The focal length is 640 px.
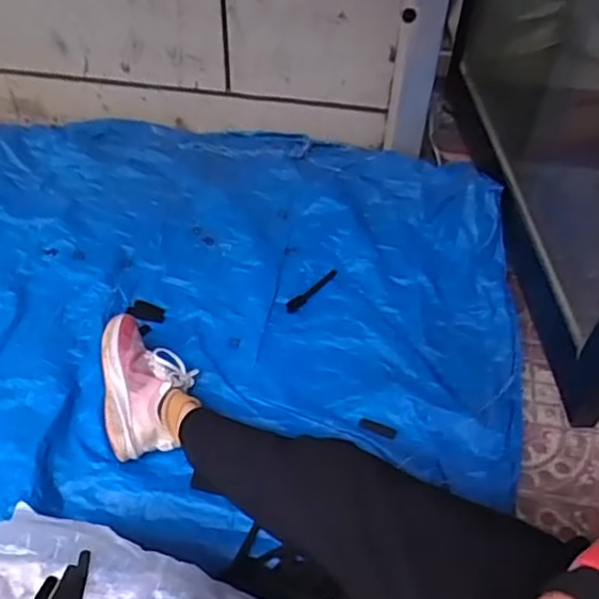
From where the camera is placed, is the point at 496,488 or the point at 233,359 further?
the point at 233,359

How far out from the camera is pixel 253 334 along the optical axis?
1.118m

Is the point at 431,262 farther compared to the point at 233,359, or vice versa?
the point at 431,262

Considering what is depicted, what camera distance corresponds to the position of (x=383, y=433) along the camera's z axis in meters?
0.980

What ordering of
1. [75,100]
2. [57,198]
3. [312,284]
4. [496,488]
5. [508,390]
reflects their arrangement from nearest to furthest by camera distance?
[496,488] → [508,390] → [312,284] → [57,198] → [75,100]

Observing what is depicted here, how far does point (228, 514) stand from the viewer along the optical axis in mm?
865

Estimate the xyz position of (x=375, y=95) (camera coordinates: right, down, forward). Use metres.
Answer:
(0.176, -0.471, 1.542)

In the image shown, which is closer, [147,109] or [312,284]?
[312,284]

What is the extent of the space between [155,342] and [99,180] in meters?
0.460

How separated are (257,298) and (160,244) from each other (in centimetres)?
25.2

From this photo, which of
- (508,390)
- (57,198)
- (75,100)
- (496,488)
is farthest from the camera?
(75,100)

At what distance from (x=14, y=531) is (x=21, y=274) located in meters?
0.687

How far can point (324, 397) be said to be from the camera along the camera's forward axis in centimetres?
103.7

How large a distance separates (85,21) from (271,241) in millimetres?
590

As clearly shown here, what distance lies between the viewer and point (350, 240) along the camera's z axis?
1.272 meters

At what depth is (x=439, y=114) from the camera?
1652 mm

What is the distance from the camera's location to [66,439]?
93.6 cm

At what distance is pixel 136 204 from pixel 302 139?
431mm

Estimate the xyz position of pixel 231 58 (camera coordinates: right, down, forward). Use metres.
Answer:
(-0.144, -0.506, 1.395)

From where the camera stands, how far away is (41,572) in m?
0.566

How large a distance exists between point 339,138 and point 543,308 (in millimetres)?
636

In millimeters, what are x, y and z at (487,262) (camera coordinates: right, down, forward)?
(352, -67, 1222)

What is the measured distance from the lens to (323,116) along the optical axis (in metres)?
1.512
